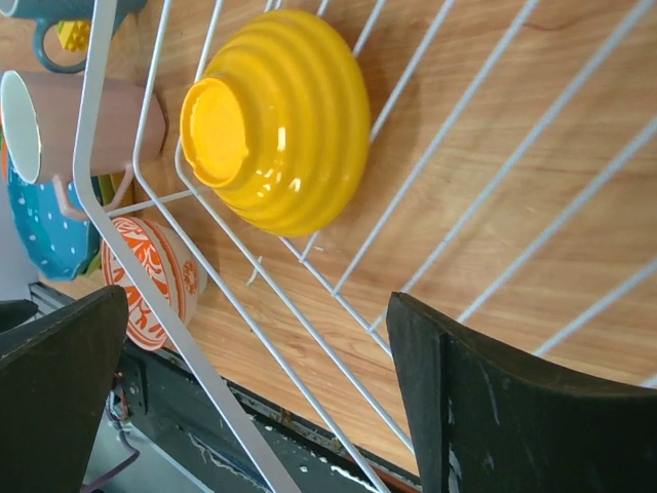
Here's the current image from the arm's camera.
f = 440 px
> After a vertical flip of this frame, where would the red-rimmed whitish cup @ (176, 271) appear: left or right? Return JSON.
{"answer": "left"}
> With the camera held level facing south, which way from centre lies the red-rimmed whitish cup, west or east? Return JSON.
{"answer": "east"}
